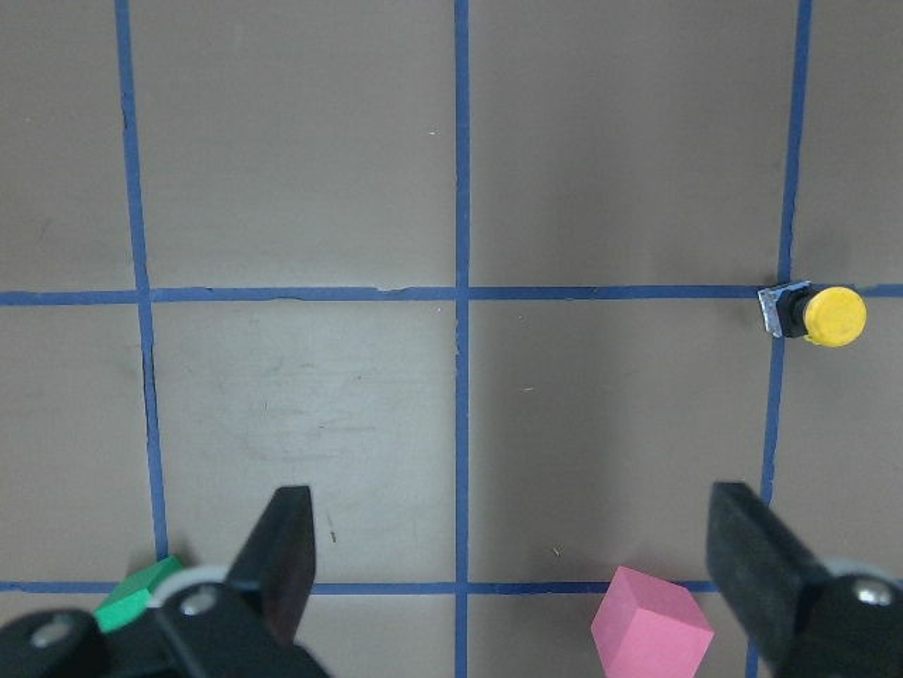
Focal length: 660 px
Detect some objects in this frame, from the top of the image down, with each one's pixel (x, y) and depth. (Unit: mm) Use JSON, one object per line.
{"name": "yellow and black button", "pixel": [834, 317], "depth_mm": 417}
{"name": "pink block", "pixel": [645, 626], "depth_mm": 466}

